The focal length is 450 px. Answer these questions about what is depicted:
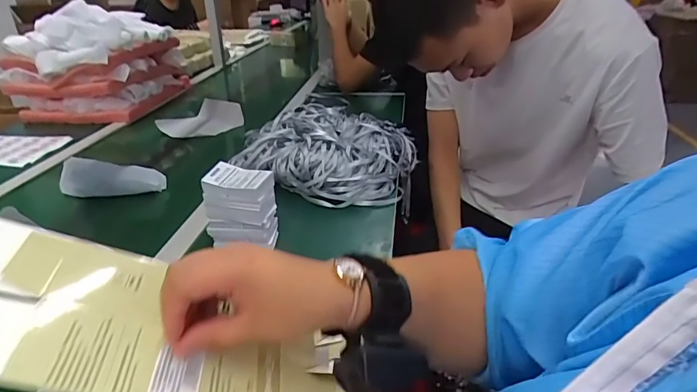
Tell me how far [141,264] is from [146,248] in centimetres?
66.4

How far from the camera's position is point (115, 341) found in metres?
0.271

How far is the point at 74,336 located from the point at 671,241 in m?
0.329

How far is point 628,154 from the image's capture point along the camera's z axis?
802mm

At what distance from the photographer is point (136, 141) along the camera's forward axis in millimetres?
1340

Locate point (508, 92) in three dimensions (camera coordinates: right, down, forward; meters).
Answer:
(0.295, -0.190, 0.862)

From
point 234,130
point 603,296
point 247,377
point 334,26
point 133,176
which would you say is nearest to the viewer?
point 603,296

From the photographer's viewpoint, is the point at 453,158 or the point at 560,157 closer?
the point at 560,157

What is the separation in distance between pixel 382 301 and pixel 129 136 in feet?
4.038

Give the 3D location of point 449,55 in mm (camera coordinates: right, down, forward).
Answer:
(162, -227, 749)

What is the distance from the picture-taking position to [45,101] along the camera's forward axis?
1311 mm

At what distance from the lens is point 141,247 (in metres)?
0.923

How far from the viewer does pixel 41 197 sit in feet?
2.753

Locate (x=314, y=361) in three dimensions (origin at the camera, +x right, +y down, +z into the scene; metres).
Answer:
(-0.027, 0.130, 0.347)

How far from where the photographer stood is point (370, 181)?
31.48 inches

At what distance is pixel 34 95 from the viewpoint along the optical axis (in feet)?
4.303

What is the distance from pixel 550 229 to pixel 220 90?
5.994 ft

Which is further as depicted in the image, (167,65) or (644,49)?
(167,65)

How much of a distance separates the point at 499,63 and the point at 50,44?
1.201m

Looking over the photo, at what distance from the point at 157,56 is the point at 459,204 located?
1.119 meters

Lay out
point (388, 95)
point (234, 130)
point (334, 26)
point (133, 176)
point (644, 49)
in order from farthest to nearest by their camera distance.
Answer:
point (334, 26) → point (388, 95) → point (234, 130) → point (133, 176) → point (644, 49)

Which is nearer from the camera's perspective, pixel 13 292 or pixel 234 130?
pixel 13 292

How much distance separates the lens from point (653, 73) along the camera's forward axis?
28.90 inches
